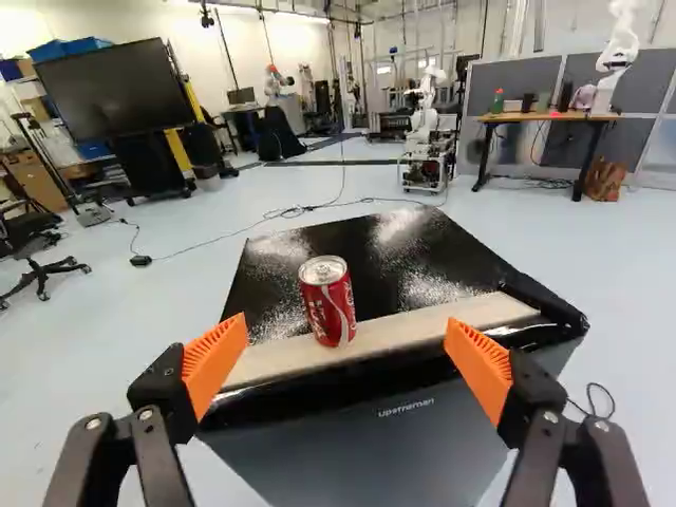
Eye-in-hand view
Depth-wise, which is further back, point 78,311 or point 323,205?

Point 323,205.

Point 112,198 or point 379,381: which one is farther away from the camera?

Point 112,198.

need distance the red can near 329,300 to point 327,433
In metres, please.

0.18 m.

